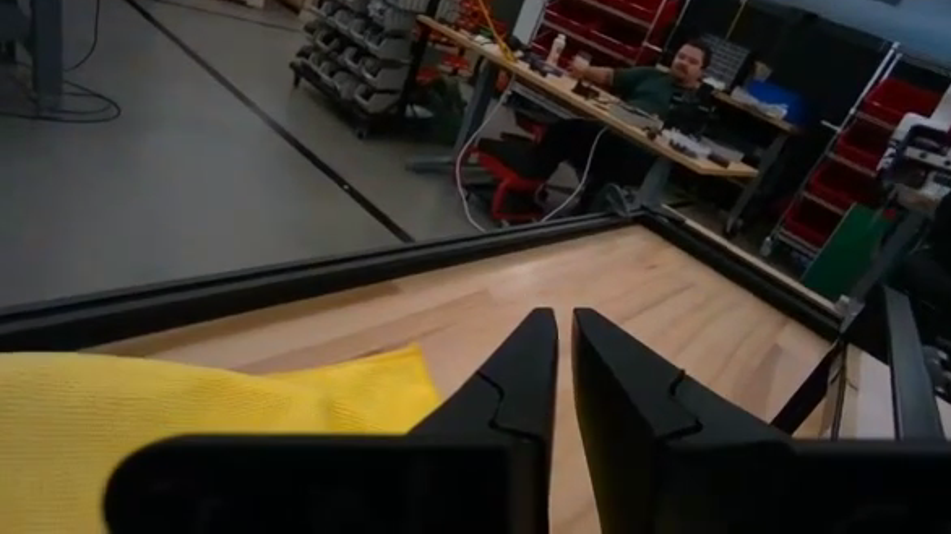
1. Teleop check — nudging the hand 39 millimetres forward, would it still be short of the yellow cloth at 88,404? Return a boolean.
True
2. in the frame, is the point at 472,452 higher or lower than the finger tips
Lower
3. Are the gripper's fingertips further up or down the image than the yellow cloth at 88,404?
Up
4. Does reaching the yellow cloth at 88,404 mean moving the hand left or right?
Left
